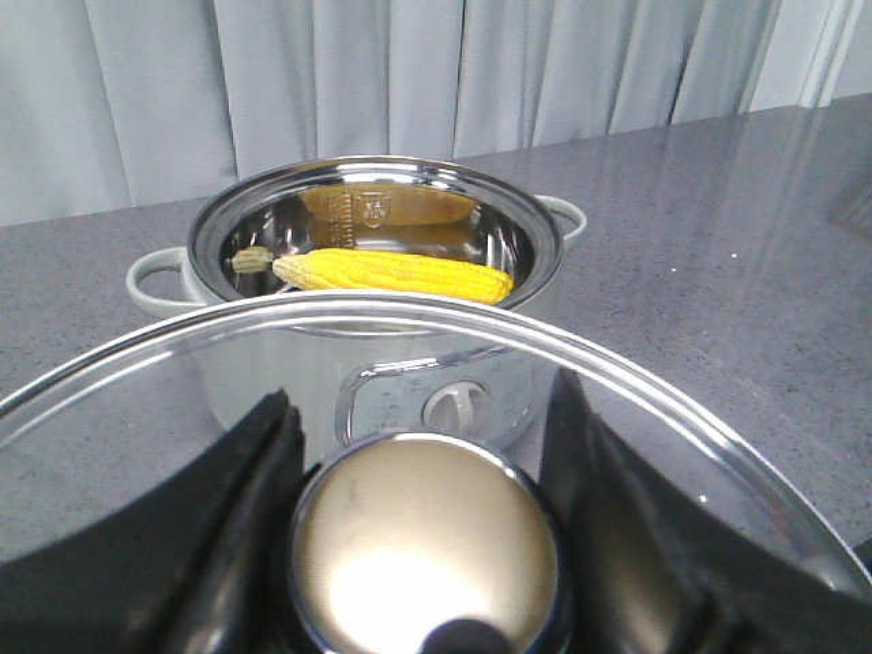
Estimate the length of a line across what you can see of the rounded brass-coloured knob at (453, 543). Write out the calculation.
Physical size ≈ 3.7 cm
Edges: (290, 543), (560, 543)
Size in the image = 560 - 290 = 270 px
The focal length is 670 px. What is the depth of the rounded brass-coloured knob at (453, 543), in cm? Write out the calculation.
Distance = focal length * physical size / size in the image = 670 * 3.7 / 270 = 9.2 cm
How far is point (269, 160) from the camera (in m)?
0.770
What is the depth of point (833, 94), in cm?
116.8
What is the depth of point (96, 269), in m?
0.622
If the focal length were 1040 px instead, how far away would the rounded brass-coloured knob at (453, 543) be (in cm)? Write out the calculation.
Distance = focal length * physical size / size in the image = 1040 * 3.7 / 270 = 14.3 cm
